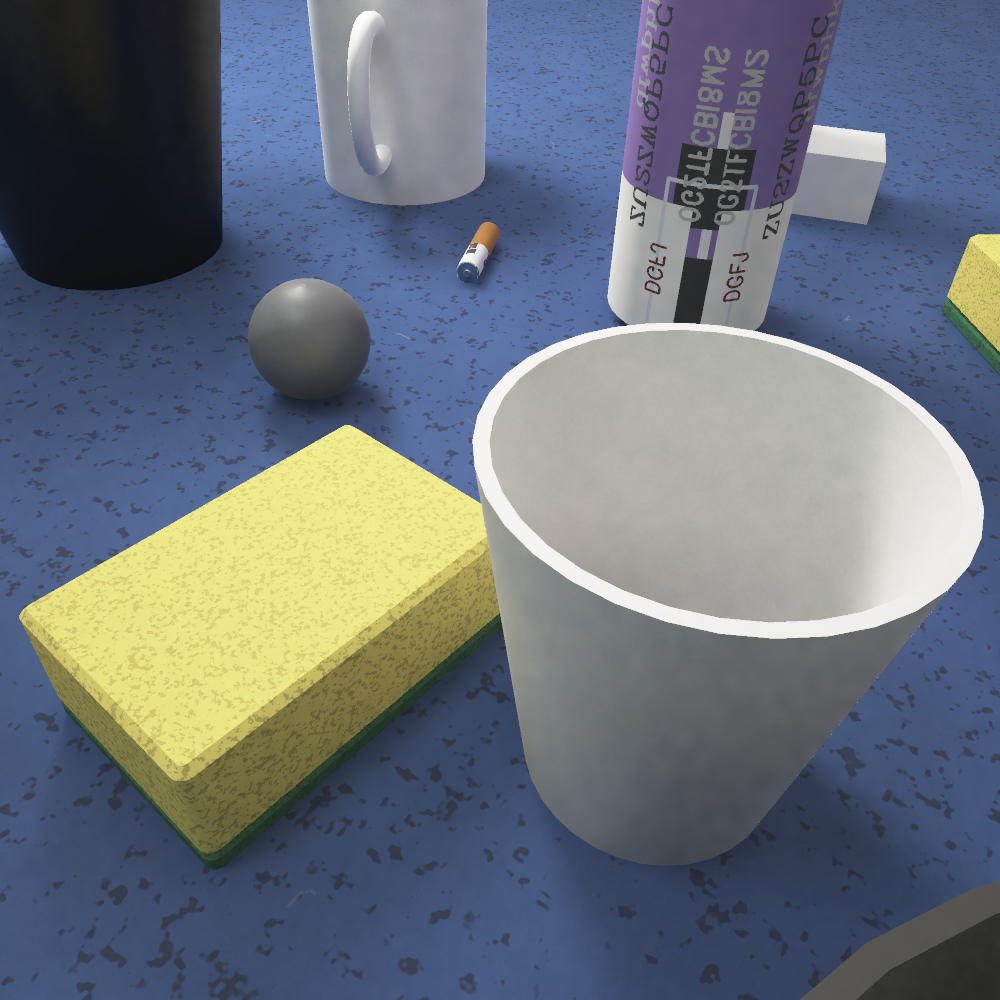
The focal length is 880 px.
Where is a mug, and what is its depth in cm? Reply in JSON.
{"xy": [405, 97], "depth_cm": 42.5}
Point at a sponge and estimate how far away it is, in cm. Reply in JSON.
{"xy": [270, 634], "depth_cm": 19.1}
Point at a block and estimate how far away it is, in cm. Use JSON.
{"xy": [840, 174], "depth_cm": 44.5}
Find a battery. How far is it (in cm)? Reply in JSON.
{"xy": [478, 252], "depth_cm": 39.7}
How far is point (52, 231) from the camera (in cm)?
36.0
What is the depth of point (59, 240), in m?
0.363
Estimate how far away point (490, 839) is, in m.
0.197
